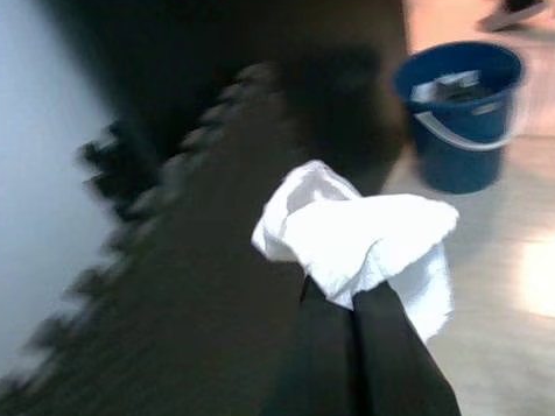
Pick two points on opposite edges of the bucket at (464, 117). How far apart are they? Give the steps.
True size ≈ 26.4 cm
Edge pixels: (409, 118), (521, 116)
Size in the image = sqrt((521 - 409)^2 + (118 - 116)^2) = 112 px
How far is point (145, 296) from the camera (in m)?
0.46
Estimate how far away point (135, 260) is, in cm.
45.2
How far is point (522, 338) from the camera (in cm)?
88.7
